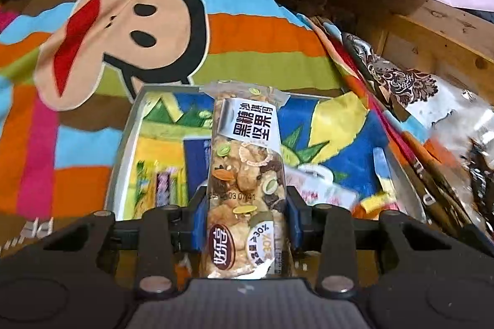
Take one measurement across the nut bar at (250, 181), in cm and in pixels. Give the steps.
True size ≈ 3.5 cm
Edge pixels: (208, 180), (285, 182)
Apparent size = √((285 − 208)² + (182 − 180)²) = 77 px
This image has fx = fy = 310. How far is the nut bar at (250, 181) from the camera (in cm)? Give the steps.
Distance from the camera = focal length × true size / apparent size = 310 × 3.5 / 77 = 14.1 cm
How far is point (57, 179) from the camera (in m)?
0.304
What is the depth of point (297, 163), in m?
0.412
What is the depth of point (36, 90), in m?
0.359
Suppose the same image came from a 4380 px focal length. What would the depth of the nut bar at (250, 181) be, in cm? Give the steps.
Distance from the camera = focal length × true size / apparent size = 4380 × 3.5 / 77 = 199.1 cm
